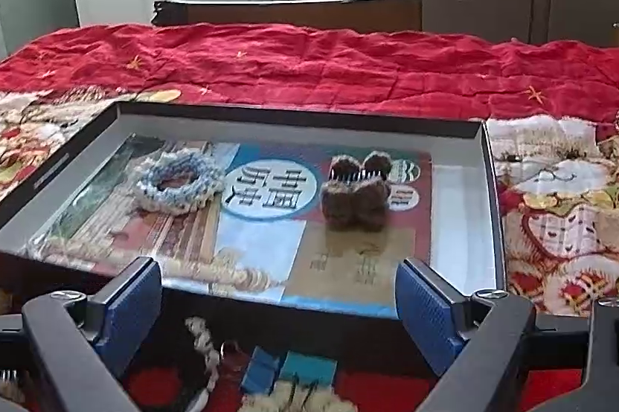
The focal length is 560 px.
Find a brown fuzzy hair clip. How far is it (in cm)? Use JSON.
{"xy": [356, 193], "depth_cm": 35.1}
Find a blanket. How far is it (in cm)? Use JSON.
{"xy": [358, 67], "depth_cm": 61.6}
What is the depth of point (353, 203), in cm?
35.2
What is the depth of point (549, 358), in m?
0.082
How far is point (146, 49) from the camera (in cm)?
70.7
